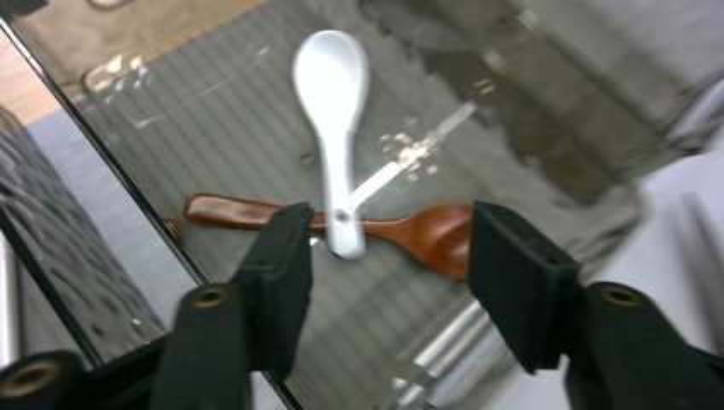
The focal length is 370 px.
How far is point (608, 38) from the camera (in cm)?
28.7
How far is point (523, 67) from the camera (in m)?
0.266
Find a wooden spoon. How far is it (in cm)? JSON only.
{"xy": [431, 233], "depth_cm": 19.6}
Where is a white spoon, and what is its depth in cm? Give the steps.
Location: (330, 62)
Edge pixels: (331, 31), (331, 250)
Apparent size = 250 − 31 = 219 px
Real size ≈ 12.9 cm
Distance = focal length × real size / apparent size = 370 × 12.9 / 219 = 21.8 cm
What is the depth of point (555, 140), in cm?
24.9
